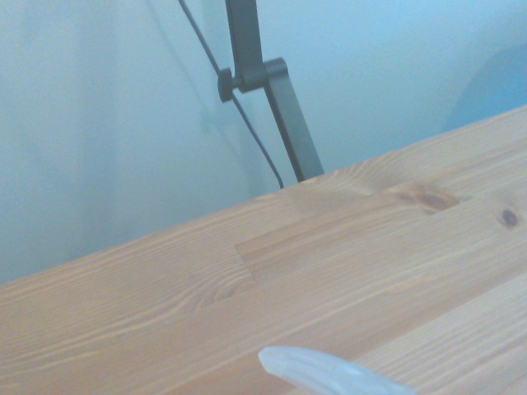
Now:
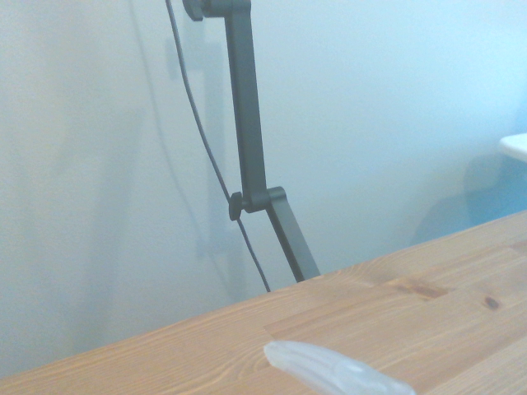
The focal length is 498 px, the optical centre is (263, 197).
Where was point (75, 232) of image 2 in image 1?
[61, 110]
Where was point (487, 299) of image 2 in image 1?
[506, 213]
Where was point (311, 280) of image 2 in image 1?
[300, 184]
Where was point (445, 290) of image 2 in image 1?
[457, 200]
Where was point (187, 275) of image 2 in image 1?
[193, 149]
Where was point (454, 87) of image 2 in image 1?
out of view
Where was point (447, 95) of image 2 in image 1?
out of view
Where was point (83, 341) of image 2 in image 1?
[91, 214]
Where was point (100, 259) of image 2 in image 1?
[95, 137]
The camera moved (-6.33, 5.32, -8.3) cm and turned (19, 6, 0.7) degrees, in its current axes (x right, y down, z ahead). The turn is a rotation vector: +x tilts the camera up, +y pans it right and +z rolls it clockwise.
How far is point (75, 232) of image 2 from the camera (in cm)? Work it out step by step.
Match in image 1: (61, 110)
Lens distortion: small
With the camera's turn undone = (61, 110) rotated by (-19, -6, -0.7) degrees = (-3, 280)
Disparity in x = -3 - 75 = -78 px
Pixels from centre = -3 - 263 = -266 px
Depth = (focal length * move right - pixels from centre * move ahead) / disparity = (498 * (-6.33) - (-266) * (-8.3)) / (-78) = (-3152.34 - 2207.8) / (-78) = -5360.14 / (-78) = 68.7 cm
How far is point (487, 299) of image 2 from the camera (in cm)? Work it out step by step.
Match in image 1: (506, 213)
Lens distortion: small
With the camera's turn undone = (506, 213) rotated by (-19, -6, -0.7) degrees = (459, 379)
Disparity in y = 379 - 299 = 80 px
Pixels from centre = 379 - 197 = 182 px
Depth = (focal length * move down - pixels from centre * move ahead) / disparity = (498 * 5.32 - 182 * (-8.3)) / 80 = (2649.36 - (-1510.6)) / 80 = 4159.96 / 80 = 52.0 cm
